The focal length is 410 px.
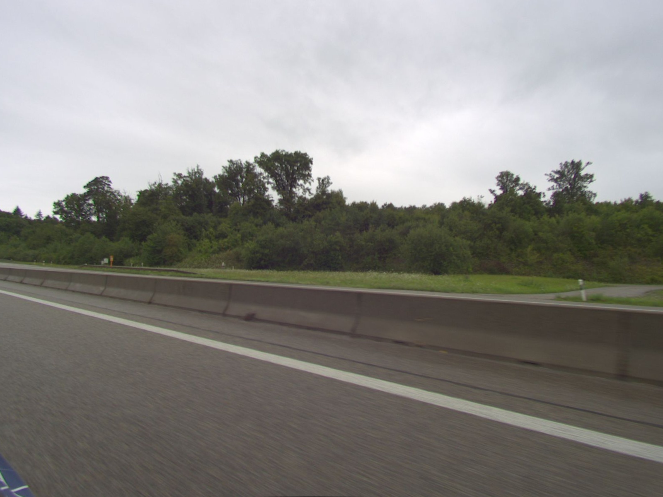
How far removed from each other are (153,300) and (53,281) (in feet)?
34.5

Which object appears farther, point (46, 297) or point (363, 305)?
point (46, 297)

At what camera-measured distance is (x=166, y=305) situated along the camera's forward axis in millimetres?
11907

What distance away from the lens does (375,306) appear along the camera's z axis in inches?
293

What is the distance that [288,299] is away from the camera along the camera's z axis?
8852mm

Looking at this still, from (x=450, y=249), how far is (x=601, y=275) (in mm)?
44694

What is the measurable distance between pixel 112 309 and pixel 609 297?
20.9m

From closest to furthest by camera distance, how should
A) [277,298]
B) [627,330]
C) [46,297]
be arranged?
1. [627,330]
2. [277,298]
3. [46,297]

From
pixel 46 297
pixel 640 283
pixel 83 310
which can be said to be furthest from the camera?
pixel 640 283

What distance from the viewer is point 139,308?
38.1 feet

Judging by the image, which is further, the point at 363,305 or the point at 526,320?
the point at 363,305

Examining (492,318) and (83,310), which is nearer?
(492,318)

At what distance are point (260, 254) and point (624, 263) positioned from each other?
2630 inches

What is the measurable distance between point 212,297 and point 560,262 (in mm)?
83894

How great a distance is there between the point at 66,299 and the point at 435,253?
4270cm

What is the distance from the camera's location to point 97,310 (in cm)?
1122

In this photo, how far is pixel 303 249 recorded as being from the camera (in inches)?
3111

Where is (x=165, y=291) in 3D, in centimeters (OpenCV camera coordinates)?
(-504, 126, 1235)

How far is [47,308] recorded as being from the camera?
11.6m

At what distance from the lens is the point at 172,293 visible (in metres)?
12.0

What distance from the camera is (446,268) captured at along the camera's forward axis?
167 ft

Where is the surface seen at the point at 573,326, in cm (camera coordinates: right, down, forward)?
(314, 99, 551)

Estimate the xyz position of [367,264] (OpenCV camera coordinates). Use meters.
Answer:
(6.80, 2.93, 78.15)
